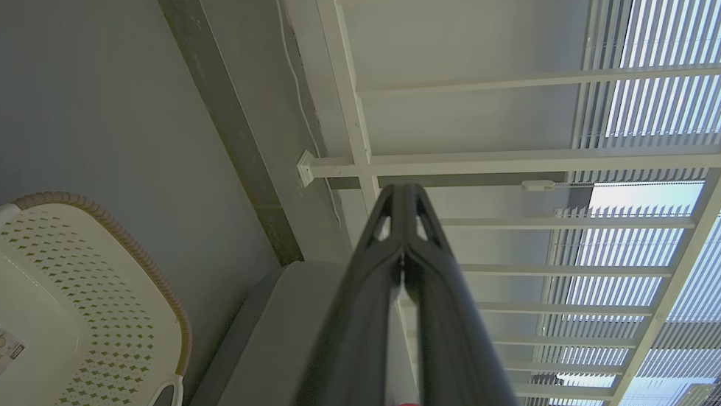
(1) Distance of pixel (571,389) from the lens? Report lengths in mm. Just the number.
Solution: 1613
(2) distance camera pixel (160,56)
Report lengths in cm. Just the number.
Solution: 58.9
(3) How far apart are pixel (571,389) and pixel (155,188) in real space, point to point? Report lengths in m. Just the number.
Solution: 1.873
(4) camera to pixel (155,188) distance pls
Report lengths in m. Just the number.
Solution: 0.591
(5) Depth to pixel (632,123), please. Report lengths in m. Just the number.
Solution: 0.789
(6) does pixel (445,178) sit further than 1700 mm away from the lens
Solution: No.
